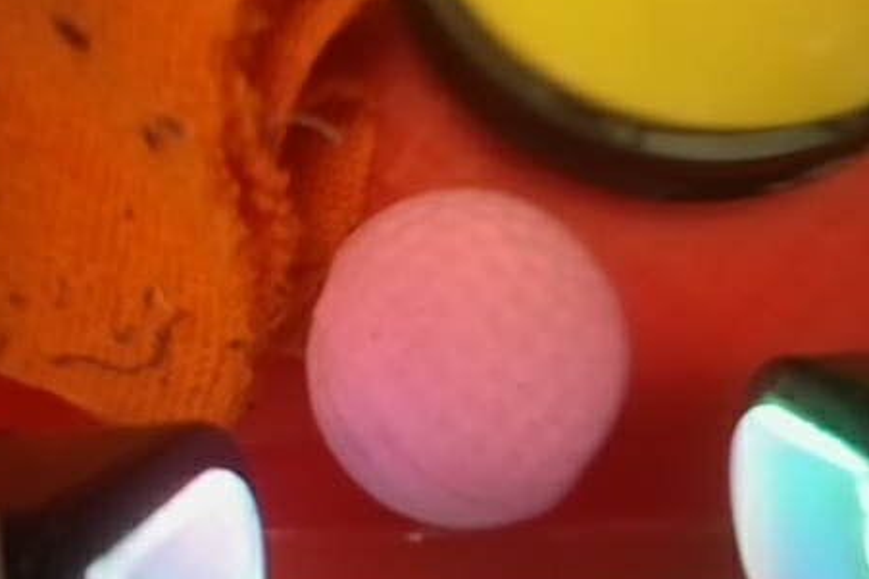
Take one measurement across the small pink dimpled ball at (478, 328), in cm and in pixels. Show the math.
True size ≈ 4.0 cm
Edges: (407, 515), (527, 203)
Apparent size = √((527 − 407)² + (515 − 203)²) = 334 px
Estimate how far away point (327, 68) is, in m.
0.082
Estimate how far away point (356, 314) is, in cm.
7.2
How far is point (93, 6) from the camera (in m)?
0.068
